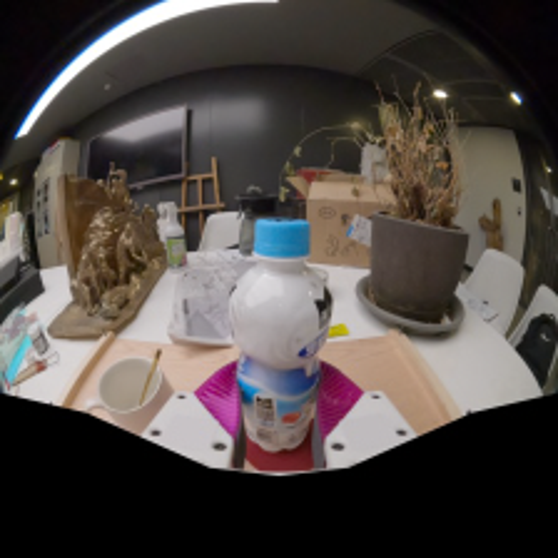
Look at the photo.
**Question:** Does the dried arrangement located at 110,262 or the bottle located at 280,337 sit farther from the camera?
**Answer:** The dried arrangement.

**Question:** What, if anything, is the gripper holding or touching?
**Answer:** The gripper appears to be holding a white plastic bottle with a blue cap.

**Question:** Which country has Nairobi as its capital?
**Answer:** Kenya

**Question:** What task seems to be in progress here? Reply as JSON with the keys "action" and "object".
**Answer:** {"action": "picking up or placing", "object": "bottle"}

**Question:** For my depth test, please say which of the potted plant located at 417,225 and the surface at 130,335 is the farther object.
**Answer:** The surface at 130,335.

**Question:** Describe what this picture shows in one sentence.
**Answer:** A wide-angle view shows a gripper at a white table with a blue-capped bottle, a mug, a bronze-coloured sculpture, a cardboard box and a dried plant in a grey pot, in a room with a dark wall and a screen.

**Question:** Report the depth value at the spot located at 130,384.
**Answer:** 19.1 cm.

